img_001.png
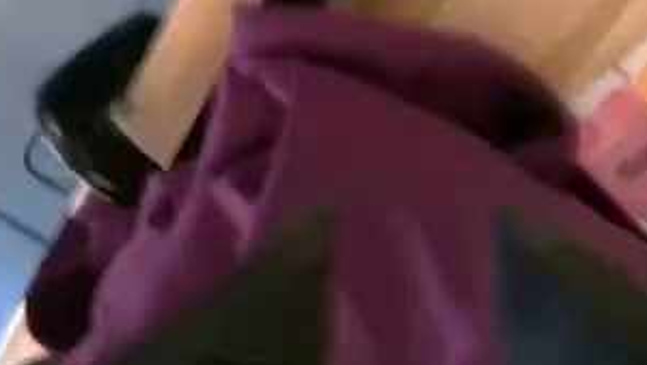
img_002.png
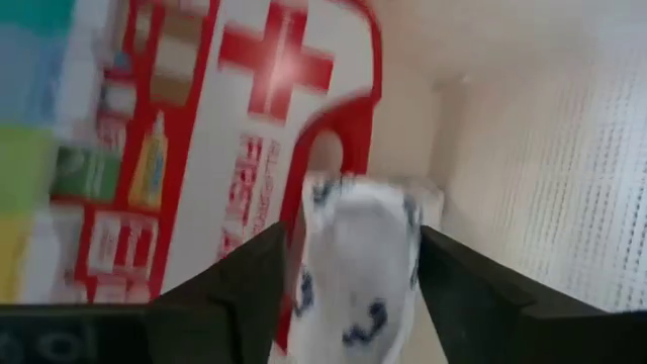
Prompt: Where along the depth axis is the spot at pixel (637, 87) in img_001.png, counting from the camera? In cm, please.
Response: 23.1 cm

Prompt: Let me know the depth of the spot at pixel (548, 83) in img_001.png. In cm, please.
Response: 25.9 cm

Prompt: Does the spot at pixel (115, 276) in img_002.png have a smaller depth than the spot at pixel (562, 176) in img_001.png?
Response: yes

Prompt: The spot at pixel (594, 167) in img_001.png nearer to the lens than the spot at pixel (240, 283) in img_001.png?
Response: no

